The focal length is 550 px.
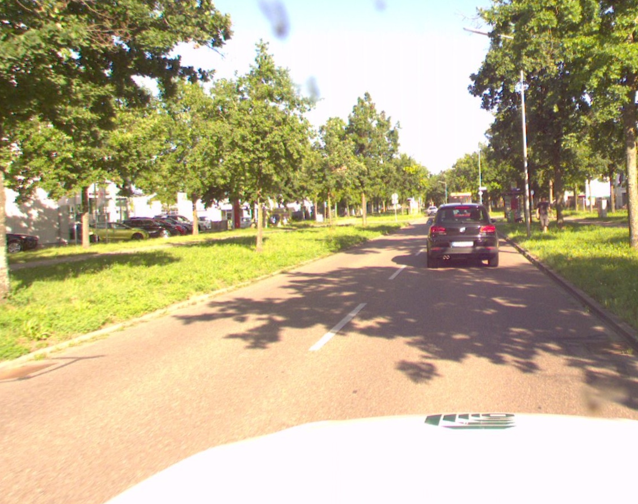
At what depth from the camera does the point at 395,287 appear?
10673mm

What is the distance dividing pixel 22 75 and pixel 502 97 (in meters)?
20.2

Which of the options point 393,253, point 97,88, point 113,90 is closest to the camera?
point 113,90

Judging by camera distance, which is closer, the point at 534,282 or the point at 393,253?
the point at 534,282

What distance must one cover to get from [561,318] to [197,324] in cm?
529

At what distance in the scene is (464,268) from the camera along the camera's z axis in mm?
13289

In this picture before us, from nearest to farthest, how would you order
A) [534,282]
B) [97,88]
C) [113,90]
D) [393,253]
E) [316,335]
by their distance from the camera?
[316,335] < [534,282] < [113,90] < [97,88] < [393,253]

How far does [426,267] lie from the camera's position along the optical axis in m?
13.9

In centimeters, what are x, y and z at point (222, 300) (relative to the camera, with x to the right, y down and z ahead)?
(-165, 88, 1134)

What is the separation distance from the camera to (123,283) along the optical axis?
573 inches

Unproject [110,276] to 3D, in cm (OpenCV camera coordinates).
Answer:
(-520, 57, 1674)

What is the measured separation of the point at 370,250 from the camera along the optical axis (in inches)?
883

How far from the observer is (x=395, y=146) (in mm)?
44964

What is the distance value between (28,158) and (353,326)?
25.6 m

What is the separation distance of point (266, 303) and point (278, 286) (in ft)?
8.30

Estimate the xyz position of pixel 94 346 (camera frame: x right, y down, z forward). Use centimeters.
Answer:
(-269, 115, 816)

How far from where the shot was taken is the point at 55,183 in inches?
1110

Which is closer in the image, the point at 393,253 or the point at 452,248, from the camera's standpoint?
the point at 452,248

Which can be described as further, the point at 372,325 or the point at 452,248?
the point at 452,248

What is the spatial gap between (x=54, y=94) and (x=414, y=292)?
24.0ft

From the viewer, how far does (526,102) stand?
22241 millimetres

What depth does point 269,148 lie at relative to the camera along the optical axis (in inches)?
838

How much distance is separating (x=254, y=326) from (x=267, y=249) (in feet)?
50.4
